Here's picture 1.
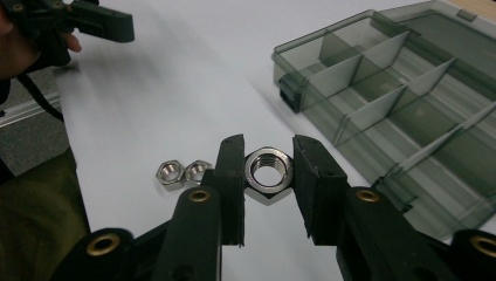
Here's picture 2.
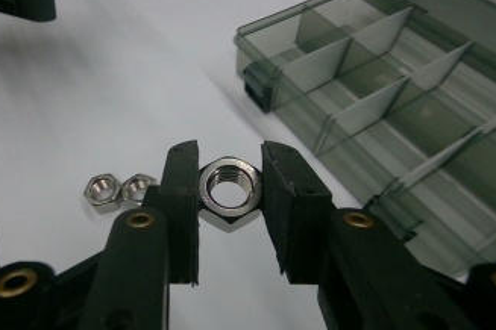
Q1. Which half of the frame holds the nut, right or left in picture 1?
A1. left

